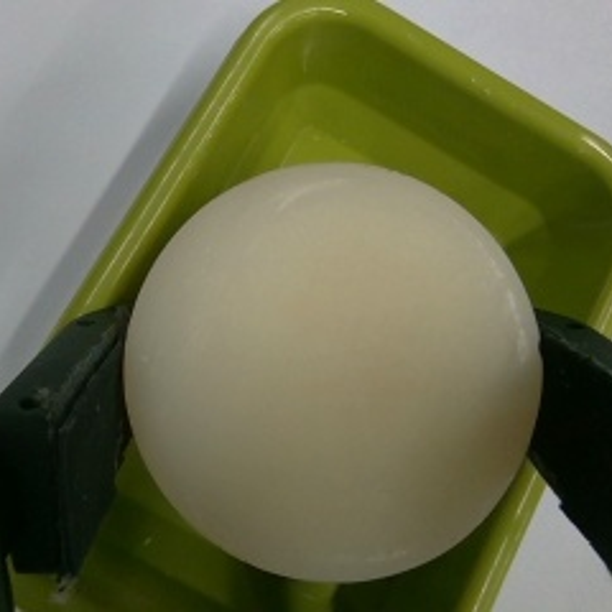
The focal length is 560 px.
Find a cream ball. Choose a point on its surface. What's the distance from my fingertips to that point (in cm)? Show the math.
Where the fingertips would meet: at (320, 343), depth ≈ 11.4 cm
Cream ball: at (335, 365), depth ≈ 7.6 cm
Forward = object depth - fingertip depth = 7.6 - 11.4 = -3.8 cm
Right of the fingertips ≈ -0.1 cm
Down from the fingertips ≈ 0.1 cm
Distance = sqrt(forward^2 + right^2 + down^2) = sqrt((-3.8)^2 + (-0.1)^2 + 0.1^2) = 3.8 cm
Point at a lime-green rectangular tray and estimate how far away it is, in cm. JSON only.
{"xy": [337, 85], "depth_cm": 12.3}
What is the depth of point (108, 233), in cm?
13.3
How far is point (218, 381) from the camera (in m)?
0.077
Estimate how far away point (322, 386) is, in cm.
7.6
